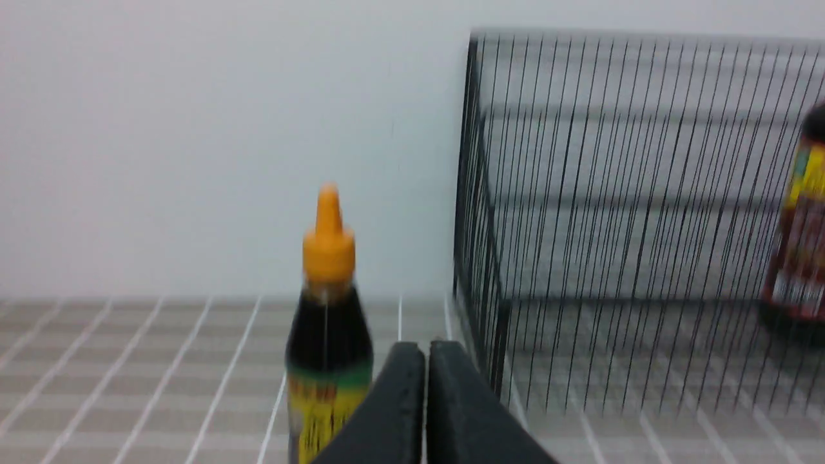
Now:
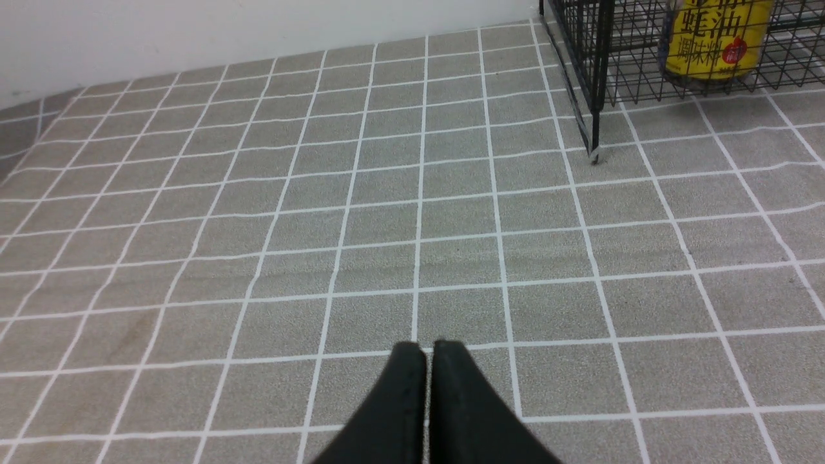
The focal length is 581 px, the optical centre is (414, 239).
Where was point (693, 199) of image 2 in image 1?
out of view
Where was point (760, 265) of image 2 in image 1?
out of view
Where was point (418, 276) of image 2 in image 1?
out of view
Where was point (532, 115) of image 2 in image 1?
hidden
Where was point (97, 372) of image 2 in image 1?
out of view
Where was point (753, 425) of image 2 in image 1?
out of view
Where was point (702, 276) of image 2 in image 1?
out of view
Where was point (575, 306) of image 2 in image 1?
out of view
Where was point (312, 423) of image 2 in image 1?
out of view
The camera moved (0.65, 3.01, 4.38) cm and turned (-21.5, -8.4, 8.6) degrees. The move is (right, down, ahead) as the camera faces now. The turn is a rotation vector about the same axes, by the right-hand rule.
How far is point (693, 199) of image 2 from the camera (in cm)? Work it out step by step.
Match in image 1: out of view, so can't triangulate
Depth ≈ 36.0 cm
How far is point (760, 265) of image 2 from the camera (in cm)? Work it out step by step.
Match in image 1: out of view, so can't triangulate
Depth ≈ 31.6 cm
